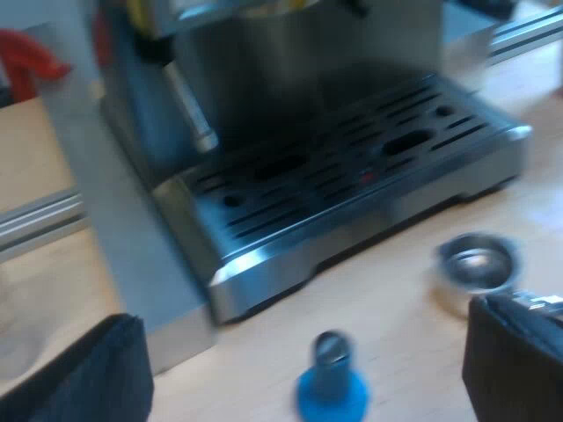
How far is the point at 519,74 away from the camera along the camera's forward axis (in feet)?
2.135

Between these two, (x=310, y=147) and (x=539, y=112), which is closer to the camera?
(x=310, y=147)

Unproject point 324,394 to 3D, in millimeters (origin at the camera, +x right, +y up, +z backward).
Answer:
(23, -112, -351)

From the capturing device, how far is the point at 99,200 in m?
0.458

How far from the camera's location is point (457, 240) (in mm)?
420

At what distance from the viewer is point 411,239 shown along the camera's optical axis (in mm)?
474

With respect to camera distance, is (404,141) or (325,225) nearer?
(325,225)

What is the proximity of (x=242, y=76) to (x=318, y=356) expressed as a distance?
0.242 metres

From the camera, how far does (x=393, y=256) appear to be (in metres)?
0.461

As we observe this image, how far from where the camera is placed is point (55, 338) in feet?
1.387

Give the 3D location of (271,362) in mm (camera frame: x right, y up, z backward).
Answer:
(-13, -103, -396)

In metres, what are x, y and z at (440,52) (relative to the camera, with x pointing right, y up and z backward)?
(0.153, 0.175, -0.544)

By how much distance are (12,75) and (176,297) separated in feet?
1.500

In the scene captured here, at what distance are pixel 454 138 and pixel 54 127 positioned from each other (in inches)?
15.36

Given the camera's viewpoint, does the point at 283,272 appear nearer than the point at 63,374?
No

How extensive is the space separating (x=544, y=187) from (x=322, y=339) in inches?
11.90

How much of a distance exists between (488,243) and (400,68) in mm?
208

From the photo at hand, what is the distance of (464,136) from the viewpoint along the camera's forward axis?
475 mm

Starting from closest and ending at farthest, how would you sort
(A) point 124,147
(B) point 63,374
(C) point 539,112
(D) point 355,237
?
(B) point 63,374
(D) point 355,237
(A) point 124,147
(C) point 539,112

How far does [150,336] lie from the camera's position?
0.366m

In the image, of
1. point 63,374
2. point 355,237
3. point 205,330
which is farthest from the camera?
point 355,237

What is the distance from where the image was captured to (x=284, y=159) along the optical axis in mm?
473

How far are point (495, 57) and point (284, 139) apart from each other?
1.134 ft
